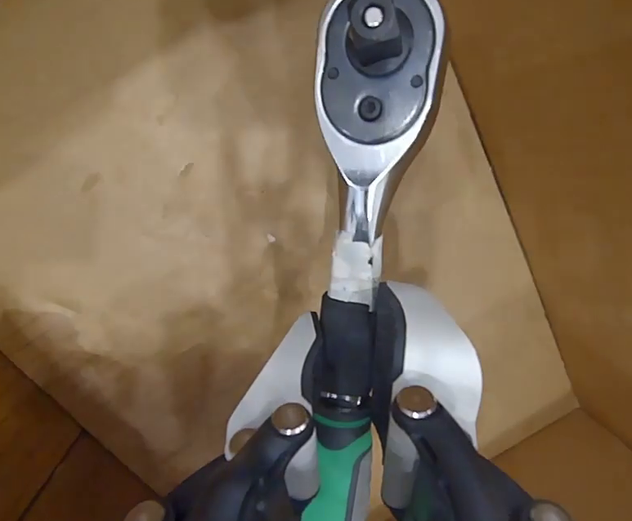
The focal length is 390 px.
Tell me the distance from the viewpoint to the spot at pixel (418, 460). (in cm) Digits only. 7.6
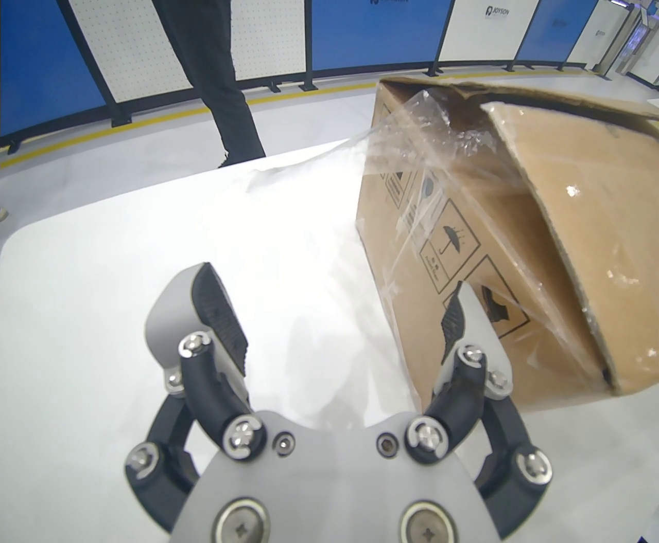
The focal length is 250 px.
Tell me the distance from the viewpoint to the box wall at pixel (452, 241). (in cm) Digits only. 12.5
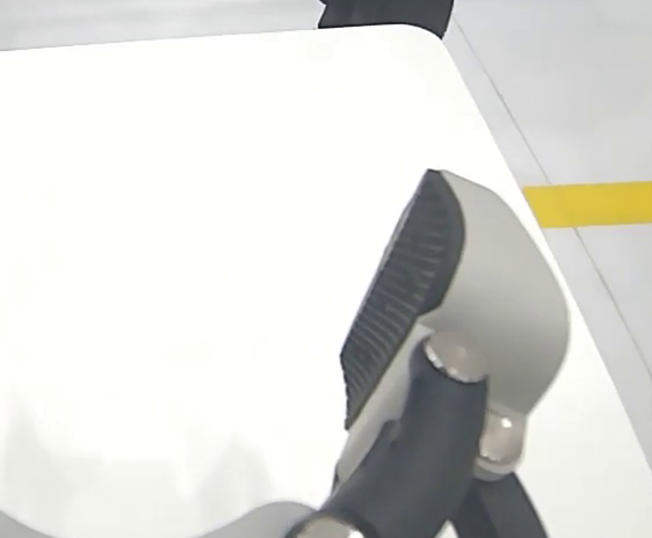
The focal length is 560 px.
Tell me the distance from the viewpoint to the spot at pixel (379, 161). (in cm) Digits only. 39.1
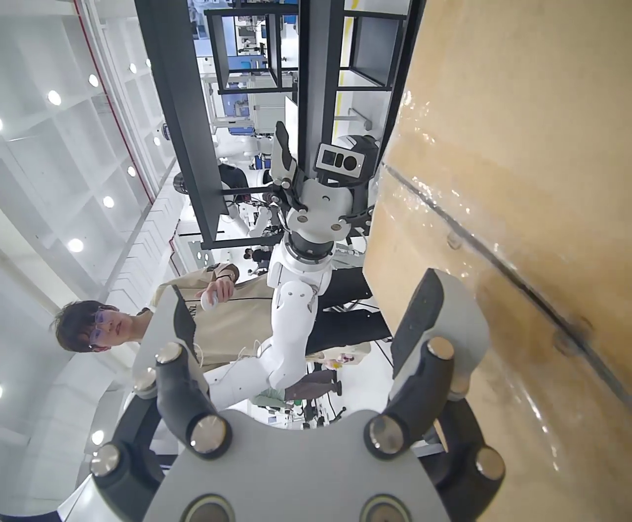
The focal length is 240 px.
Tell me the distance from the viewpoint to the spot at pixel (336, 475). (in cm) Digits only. 5.0
